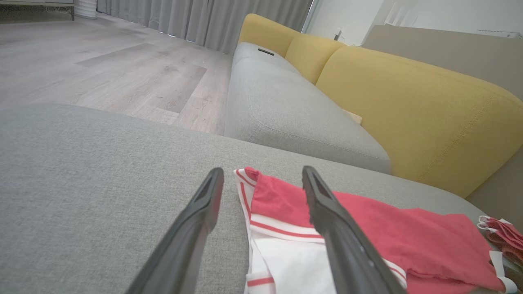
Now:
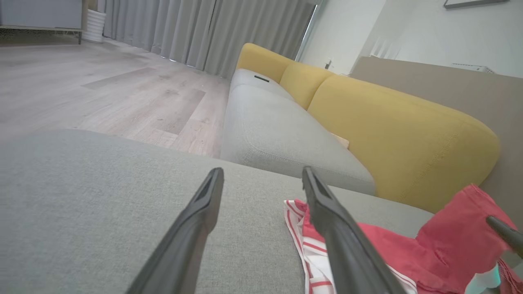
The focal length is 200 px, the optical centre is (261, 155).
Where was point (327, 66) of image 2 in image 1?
[336, 37]
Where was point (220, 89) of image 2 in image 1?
[222, 65]
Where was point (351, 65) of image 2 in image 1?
[363, 36]
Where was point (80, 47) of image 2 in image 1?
[74, 23]
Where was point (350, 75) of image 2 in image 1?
[363, 46]
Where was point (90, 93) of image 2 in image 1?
[85, 71]
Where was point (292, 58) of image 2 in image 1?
[298, 29]
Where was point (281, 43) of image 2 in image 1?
[286, 14]
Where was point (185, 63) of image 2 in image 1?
[185, 38]
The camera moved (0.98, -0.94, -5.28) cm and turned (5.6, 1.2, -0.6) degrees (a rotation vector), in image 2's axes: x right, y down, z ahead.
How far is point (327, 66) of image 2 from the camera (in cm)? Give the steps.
In image 1: (336, 37)
Lens distortion: small
Without the rotation = (336, 37) rotated by (-5.6, -1.2, 0.6) degrees = (329, 63)
Disparity in y = 63 - 66 = -3 px, too small to triangulate
Depth by eye ≈ 223.9 cm
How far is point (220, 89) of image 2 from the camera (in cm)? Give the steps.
In image 1: (222, 65)
Lens distortion: small
Without the rotation = (222, 65) rotated by (-5.6, -1.2, 0.6) degrees = (220, 87)
Disparity in y = 87 - 89 = -2 px, too small to triangulate
Depth by eye ≈ 264.4 cm
